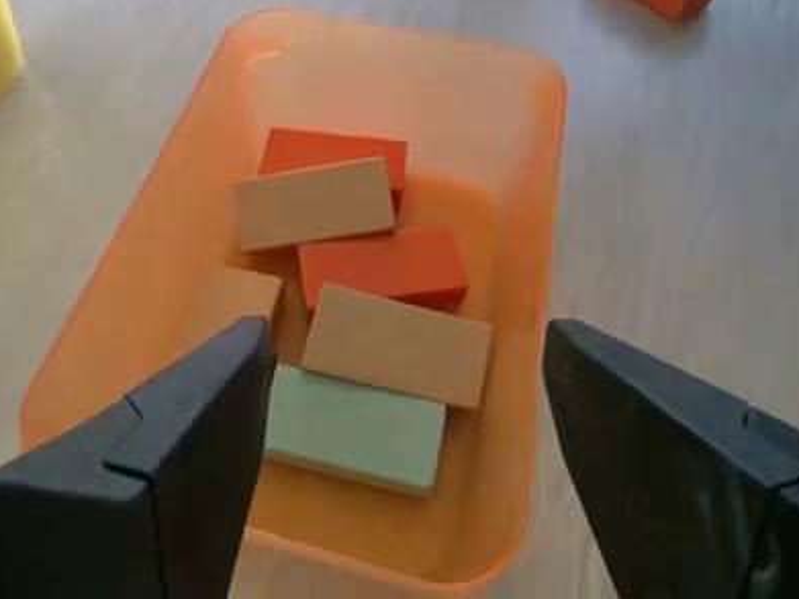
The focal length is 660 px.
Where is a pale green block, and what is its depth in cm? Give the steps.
Position in the image: (356, 432)
Endpoints: (342, 477), (365, 386)
Apparent size = sqrt((365 - 342)^2 + (477 - 386)^2) = 94 px
True size: about 2.9 cm
Distance from the camera = focal length * true size / apparent size = 660 * 2.9 / 94 = 20.4 cm
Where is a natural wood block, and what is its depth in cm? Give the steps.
Position in the image: (411, 350)
Endpoints: (310, 325), (485, 369)
Apparent size = sqrt((485 - 310)^2 + (369 - 325)^2) = 180 px
True size: about 6.1 cm
Distance from the camera = focal length * true size / apparent size = 660 * 6.1 / 180 = 22.4 cm
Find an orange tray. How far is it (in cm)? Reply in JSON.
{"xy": [307, 70], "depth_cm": 26.9}
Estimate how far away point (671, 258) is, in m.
0.270
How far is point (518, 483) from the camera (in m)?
0.161
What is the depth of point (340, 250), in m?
0.247
